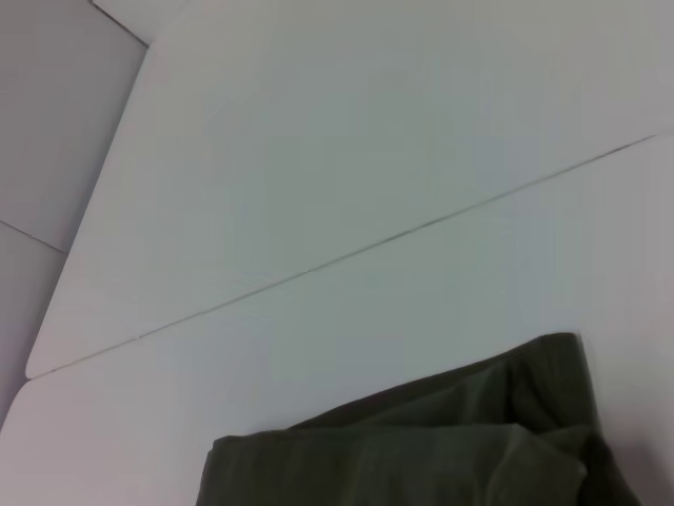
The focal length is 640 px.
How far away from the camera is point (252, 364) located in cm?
45.1

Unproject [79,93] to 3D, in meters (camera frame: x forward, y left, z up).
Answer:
(0.954, 0.390, 0.239)

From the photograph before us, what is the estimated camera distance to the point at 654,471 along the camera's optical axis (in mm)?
238

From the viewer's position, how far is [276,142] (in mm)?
588

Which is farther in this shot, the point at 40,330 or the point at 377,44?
the point at 40,330

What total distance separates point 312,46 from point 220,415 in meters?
0.370

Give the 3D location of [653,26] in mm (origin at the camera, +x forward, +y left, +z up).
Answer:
(338, -163, 120)

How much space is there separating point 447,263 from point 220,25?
63.4 cm

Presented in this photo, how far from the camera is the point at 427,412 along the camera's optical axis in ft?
1.044

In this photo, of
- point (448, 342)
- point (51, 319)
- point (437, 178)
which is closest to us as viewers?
point (448, 342)

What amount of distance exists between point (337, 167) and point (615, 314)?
0.265 m

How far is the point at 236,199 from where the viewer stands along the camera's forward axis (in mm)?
591

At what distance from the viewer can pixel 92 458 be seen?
552 millimetres

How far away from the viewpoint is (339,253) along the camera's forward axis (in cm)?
43.9

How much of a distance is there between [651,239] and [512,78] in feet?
0.515

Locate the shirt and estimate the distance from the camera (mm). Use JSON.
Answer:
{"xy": [421, 459], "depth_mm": 301}

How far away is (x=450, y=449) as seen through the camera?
0.291m

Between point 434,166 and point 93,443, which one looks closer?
point 434,166
